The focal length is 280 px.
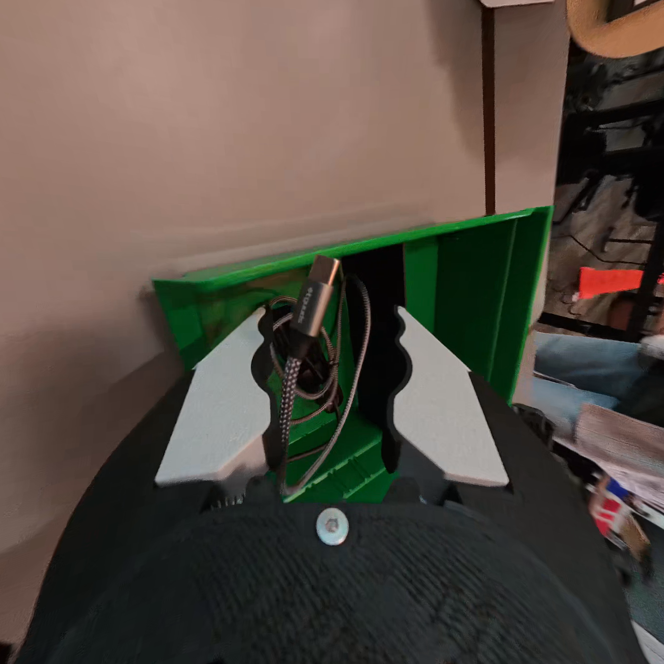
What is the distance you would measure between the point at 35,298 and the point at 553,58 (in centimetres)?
55.1

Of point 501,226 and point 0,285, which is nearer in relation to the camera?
point 0,285

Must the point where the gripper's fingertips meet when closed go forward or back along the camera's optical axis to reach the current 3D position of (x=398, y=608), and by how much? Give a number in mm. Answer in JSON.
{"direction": "back", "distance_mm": 112}

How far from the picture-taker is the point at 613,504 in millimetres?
2458

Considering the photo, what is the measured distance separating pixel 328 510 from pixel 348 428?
25.5 centimetres

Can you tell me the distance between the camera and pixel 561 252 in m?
2.247

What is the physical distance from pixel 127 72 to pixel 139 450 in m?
0.190

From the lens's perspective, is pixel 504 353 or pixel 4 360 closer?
pixel 4 360

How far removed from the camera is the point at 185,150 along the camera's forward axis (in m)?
0.167

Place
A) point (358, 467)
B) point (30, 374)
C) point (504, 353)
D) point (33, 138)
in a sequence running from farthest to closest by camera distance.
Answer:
point (504, 353) > point (358, 467) > point (30, 374) > point (33, 138)

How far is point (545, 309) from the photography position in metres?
2.395

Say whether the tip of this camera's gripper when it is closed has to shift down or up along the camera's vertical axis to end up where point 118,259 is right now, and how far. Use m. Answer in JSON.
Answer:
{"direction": "up", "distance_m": 0.028}

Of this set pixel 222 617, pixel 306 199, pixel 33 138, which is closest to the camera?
pixel 222 617

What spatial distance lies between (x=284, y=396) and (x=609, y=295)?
186.46 inches

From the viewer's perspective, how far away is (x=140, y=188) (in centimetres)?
16.1

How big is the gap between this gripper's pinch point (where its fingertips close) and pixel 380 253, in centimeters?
7.3

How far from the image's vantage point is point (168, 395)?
0.264ft

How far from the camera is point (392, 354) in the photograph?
237 mm

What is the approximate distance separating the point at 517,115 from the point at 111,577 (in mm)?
479

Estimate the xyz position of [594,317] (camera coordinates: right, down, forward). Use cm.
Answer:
(311.8, -17.0, 330.7)

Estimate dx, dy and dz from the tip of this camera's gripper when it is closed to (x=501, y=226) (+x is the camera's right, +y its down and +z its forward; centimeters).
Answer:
(15.9, -8.4, 10.8)

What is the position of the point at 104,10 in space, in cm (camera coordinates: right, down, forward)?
(-10.9, -15.4, 13.4)

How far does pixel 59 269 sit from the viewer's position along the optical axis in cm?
15.3

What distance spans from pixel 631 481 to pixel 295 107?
48.14 inches

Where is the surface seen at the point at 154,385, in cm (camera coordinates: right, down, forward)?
(-12.6, 3.8, 19.8)

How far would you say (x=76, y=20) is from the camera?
0.130m

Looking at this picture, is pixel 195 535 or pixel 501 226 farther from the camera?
pixel 501 226
